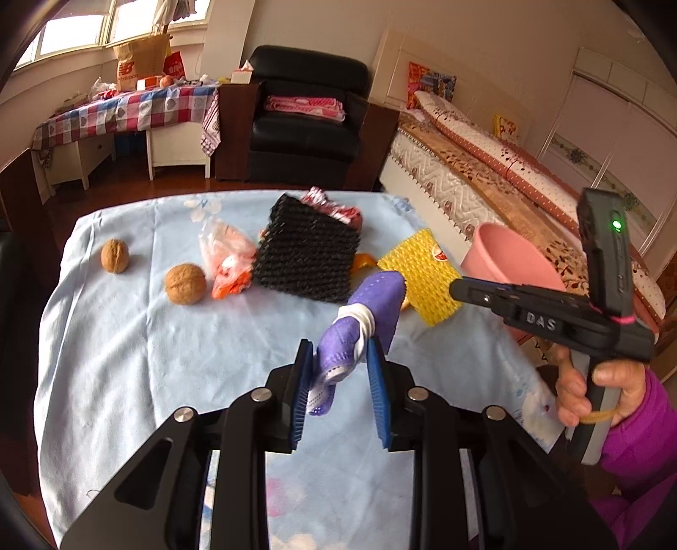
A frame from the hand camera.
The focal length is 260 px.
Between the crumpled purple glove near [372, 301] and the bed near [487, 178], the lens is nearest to the crumpled purple glove.
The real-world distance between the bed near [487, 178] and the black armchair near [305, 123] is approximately 0.90 m.
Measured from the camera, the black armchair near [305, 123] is 1.15 m away.
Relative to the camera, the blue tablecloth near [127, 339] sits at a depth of 0.16 m.
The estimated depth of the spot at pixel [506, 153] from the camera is 0.88 m.
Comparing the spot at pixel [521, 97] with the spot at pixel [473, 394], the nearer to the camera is the spot at pixel [473, 394].
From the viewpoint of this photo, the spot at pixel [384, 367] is 0.09 m away.
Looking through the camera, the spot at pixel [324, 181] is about 1.37 m away.
